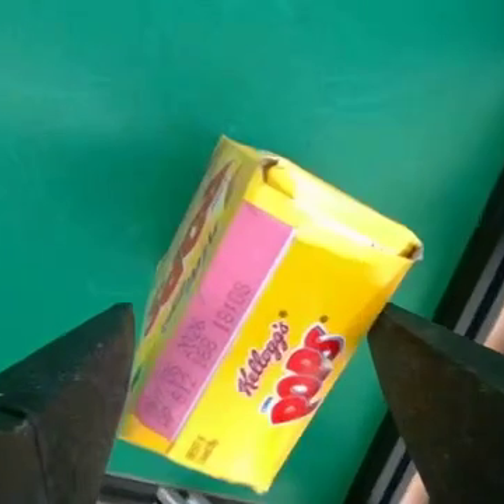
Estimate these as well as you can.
How far does the yellow cereal box at pixel (x=263, y=329) sit from the gripper fingertips in millimetres?
About 6 mm
